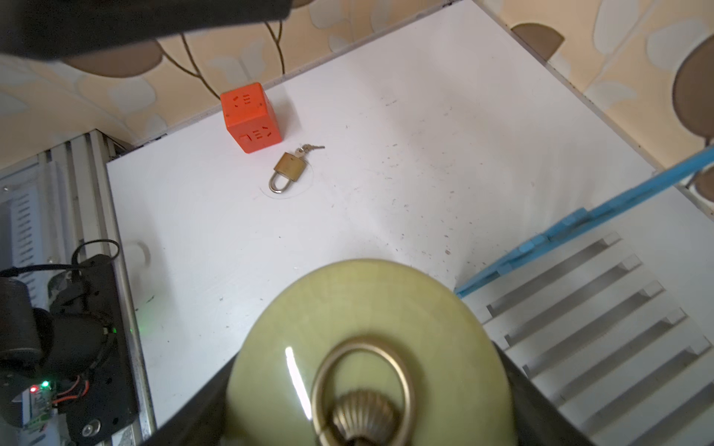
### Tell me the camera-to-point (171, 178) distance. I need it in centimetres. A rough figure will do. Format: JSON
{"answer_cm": 37}

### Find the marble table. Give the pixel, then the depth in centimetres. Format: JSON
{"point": null, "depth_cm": null}

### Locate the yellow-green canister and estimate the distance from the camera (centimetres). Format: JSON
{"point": [366, 301], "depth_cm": 7}

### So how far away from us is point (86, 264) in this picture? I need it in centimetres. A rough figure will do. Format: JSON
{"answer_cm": 32}

